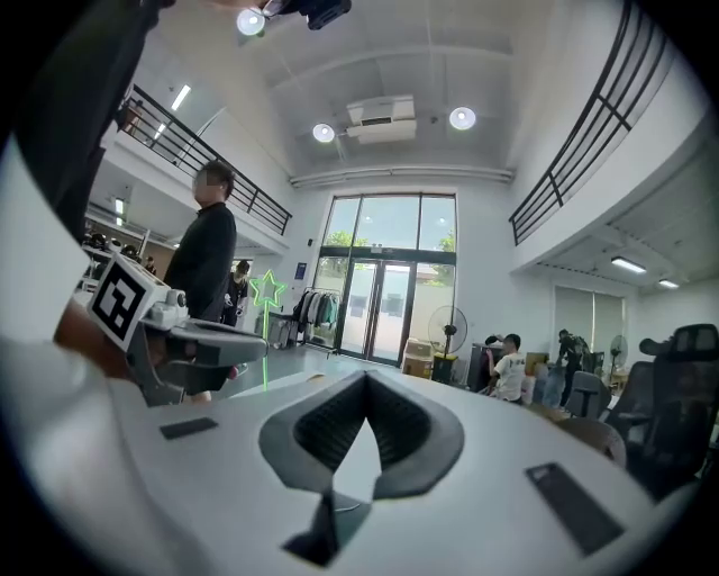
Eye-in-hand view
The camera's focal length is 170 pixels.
So how far away from us is the surface at <299, 270> in this picture?
Options: 8.33 m | 15.41 m | 4.50 m | 28.53 m
4.50 m

So how far away from us is the surface at <251, 205> in this picture?
Options: 6.52 m | 1.12 m | 3.63 m | 2.02 m
3.63 m

So how far away from us is the surface at <299, 312> in this picture?
Options: 1.70 m | 2.61 m | 6.13 m | 4.00 m
4.00 m

